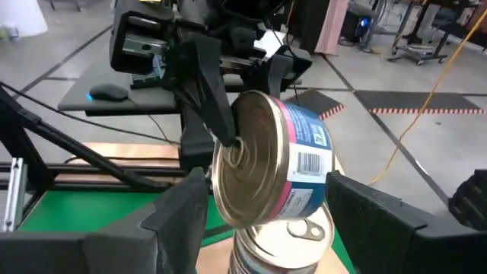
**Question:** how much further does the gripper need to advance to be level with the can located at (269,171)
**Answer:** 2.6 centimetres ahead.

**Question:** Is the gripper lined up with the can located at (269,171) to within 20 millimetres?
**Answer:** Yes.

